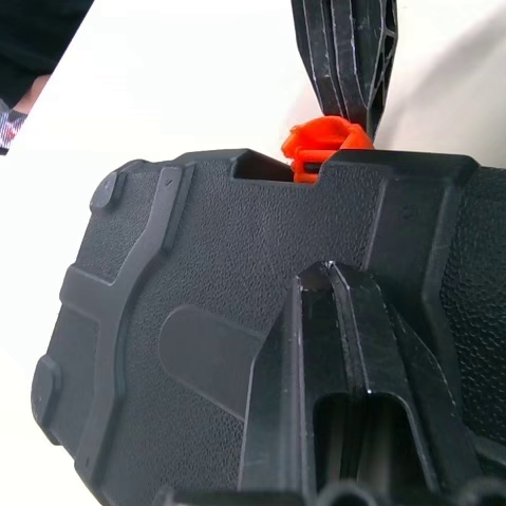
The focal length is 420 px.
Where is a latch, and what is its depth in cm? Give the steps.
Pixel: (321, 143)
Edge pixels: (291, 162), (356, 123)
Size in pixels = √((356 - 291)² + (162 - 123)²) = 76 px
True size ≈ 2.3 cm
Distance from the camera = focal length × true size / size in pixels = 420 × 2.3 / 76 = 12.7 cm
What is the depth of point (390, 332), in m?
0.070
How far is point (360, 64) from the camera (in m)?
0.126
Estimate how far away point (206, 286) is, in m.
0.124
